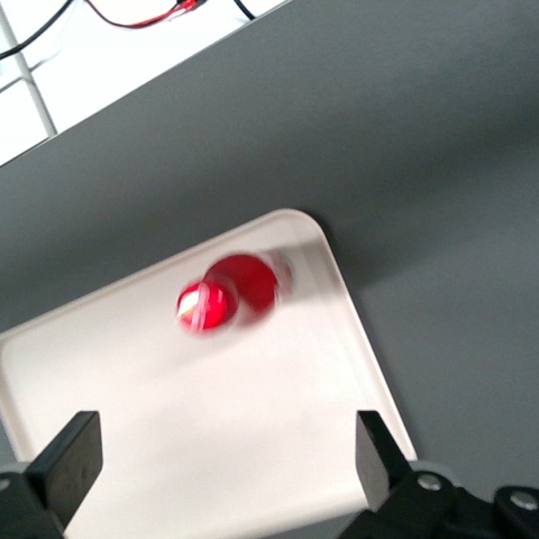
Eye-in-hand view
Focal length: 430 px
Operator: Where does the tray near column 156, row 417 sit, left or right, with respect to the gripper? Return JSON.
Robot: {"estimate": "left"}
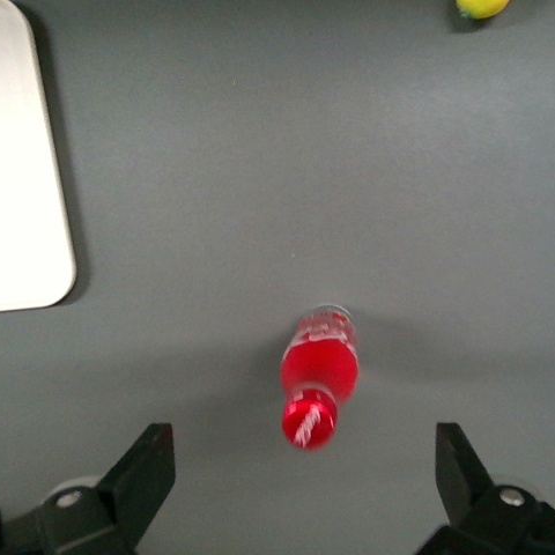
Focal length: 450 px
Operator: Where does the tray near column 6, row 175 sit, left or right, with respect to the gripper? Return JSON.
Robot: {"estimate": "left"}
